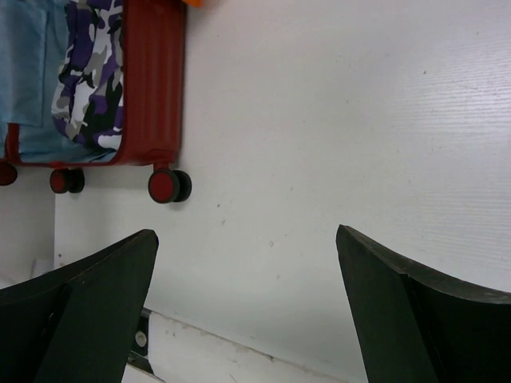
the wheel at x=169, y=185 sideways distance from gripper: 128 mm to the left.
remaining stroke from the gripper tips to the wheel at x=169, y=185: 242 mm.
